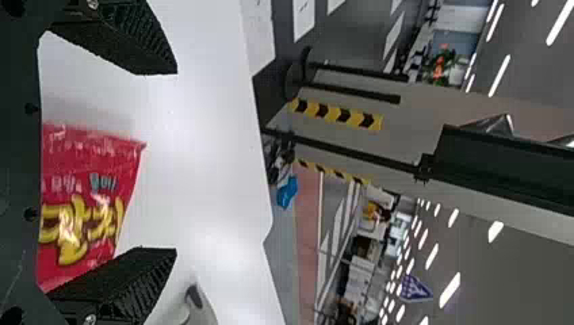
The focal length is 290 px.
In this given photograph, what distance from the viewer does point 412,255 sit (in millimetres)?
12191

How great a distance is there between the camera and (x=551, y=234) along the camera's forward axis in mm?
2165

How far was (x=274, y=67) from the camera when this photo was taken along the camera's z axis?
2156 mm

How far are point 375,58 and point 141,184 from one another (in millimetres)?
6000

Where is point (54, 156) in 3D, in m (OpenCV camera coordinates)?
(-0.205, -0.004, 0.257)

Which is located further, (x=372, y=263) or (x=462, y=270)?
(x=372, y=263)

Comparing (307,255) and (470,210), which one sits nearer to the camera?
(470,210)

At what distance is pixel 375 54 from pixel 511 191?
4823 mm

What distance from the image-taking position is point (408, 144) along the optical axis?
90.46 inches

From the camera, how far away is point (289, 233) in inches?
145.05

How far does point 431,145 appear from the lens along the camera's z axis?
7.248 feet

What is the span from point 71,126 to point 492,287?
554.7 centimetres

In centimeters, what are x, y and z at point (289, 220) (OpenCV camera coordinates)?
(2.3, 70.8, 353.2)

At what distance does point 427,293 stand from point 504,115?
13.089 feet

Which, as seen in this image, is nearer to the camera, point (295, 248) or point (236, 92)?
point (236, 92)

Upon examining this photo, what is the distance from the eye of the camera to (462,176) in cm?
141.9

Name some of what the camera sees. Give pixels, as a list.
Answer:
- red bag [84,203]

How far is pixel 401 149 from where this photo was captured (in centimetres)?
235.1
